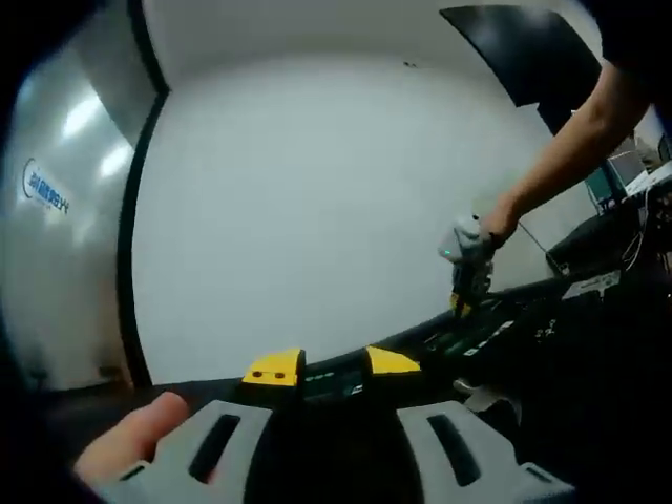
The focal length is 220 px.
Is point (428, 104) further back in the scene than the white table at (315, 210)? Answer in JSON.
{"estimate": true}
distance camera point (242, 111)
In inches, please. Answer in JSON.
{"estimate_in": 31.2}
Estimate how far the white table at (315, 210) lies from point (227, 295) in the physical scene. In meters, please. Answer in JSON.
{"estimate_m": 0.386}
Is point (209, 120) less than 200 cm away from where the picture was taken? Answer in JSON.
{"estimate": true}
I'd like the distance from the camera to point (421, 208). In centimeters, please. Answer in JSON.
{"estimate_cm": 78.1}
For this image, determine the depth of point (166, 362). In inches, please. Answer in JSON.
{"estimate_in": 19.2}
